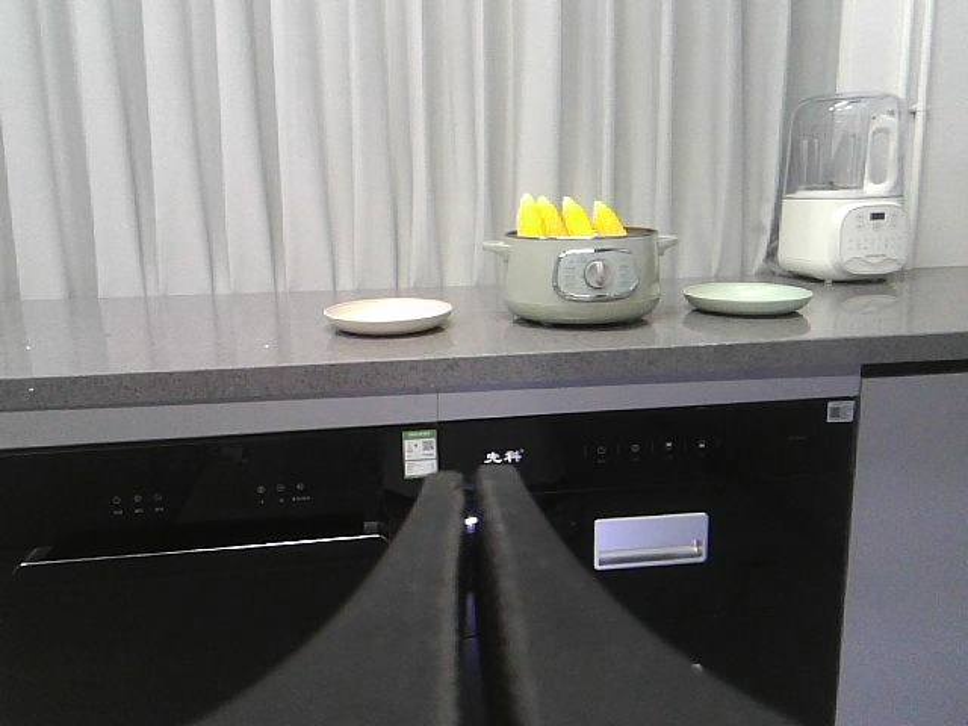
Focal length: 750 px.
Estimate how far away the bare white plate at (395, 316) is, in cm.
109.1
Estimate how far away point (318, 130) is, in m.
1.481
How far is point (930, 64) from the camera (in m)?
1.578
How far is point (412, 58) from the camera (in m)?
1.449
